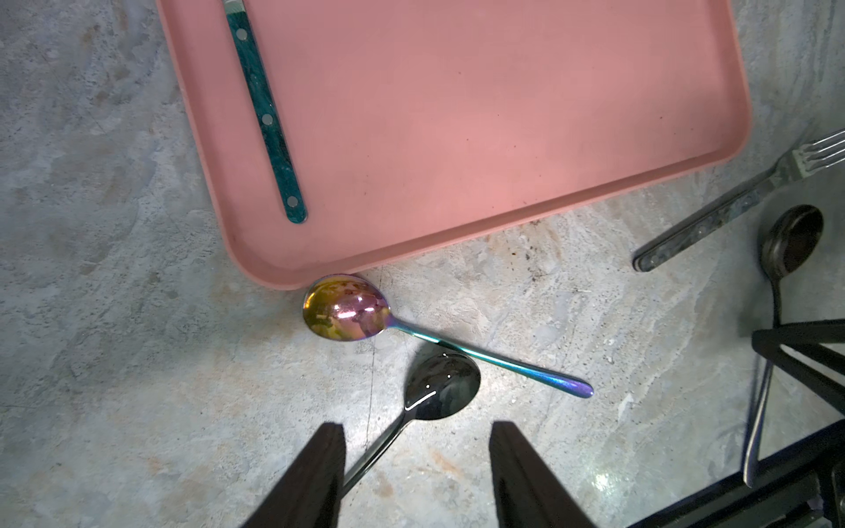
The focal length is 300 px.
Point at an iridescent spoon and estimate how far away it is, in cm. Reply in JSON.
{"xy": [346, 309], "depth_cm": 17.0}
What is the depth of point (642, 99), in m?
0.224
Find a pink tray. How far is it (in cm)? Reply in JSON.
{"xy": [503, 115], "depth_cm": 20.5}
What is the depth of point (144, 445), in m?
0.173
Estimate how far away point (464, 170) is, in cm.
20.1
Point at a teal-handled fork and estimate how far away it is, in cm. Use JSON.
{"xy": [267, 119], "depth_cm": 17.7}
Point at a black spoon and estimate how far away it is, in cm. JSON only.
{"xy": [443, 386], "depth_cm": 18.1}
